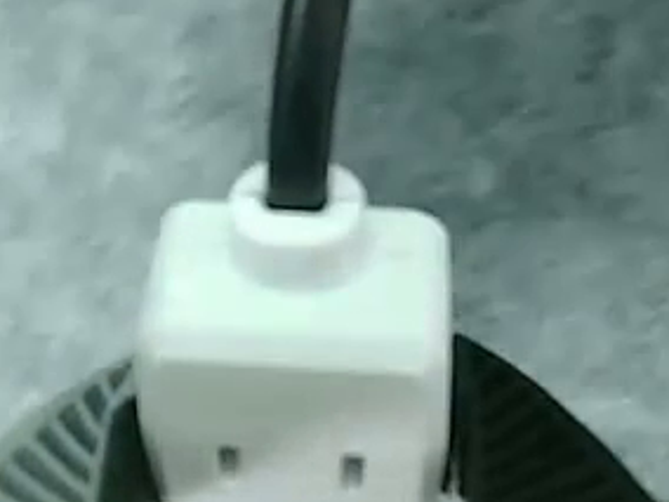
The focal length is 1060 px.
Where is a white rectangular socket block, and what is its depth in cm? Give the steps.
Location: (293, 368)
Edges: (137, 378), (448, 386)
Apparent size = √((448 - 137)² + (386 - 378)²) = 311 px
Actual size ≈ 3.0 cm
Distance from the camera = focal length · actual size / apparent size = 1060 · 3.0 / 311 = 10.2 cm
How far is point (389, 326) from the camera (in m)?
0.100
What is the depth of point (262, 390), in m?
0.101
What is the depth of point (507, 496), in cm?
9.6
